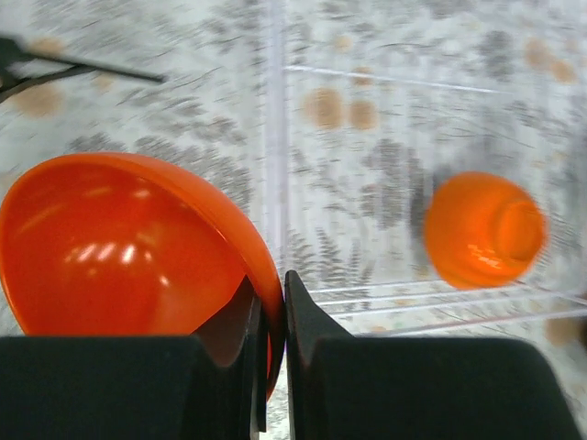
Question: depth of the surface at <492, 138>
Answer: about 17.3 inches

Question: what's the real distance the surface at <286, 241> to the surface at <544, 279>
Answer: about 12.2 inches

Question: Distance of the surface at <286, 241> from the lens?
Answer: about 13.9 inches

